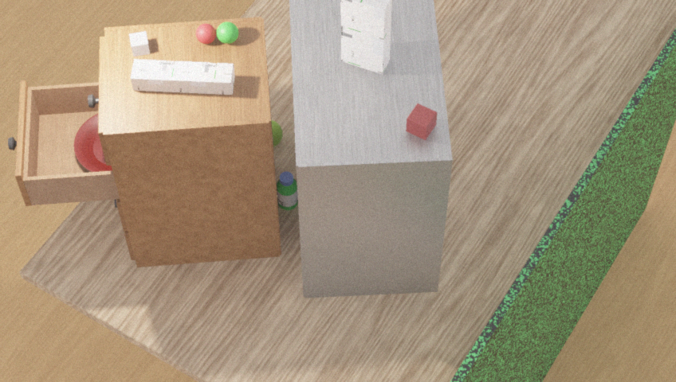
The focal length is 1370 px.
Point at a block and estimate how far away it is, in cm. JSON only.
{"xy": [139, 44], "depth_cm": 265.3}
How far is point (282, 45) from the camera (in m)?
3.331
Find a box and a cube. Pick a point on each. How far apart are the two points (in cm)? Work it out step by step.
Box: pixel (182, 76), depth ~ 260.1 cm
Cube: pixel (421, 121), depth ~ 253.2 cm
Difference across the image ~ 45.8 cm
Depth difference = 260.1 - 253.2 = 6.9 cm
Straight-line distance = sqrt(difference across the image**2 + depth difference**2) = sqrt(45.8**2 + 6.9**2) = 46.3 cm
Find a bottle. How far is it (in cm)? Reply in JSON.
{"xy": [287, 191], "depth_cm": 300.8}
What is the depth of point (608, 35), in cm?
334.3
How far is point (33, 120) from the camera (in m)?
2.818
